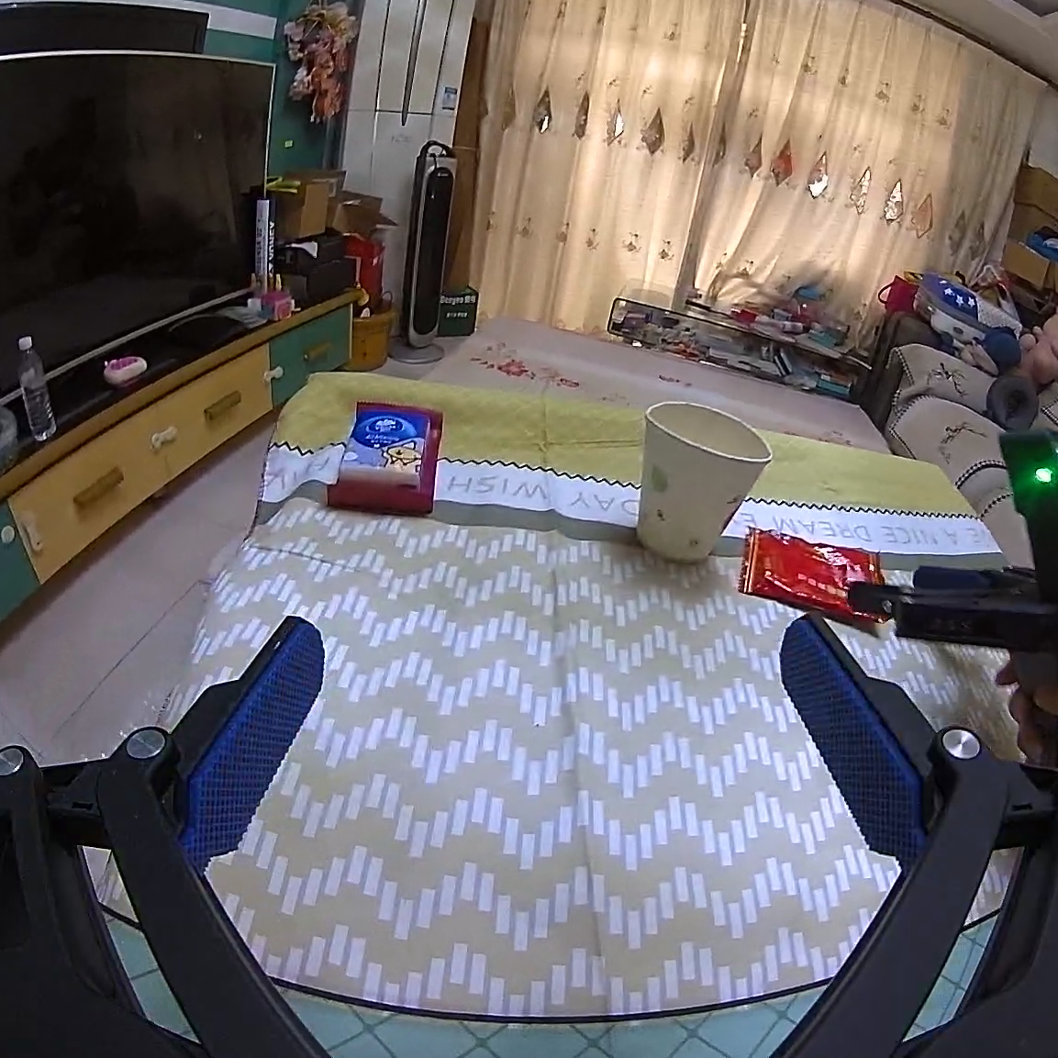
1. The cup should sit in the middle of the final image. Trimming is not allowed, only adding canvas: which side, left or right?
right
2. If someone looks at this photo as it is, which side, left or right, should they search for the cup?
right
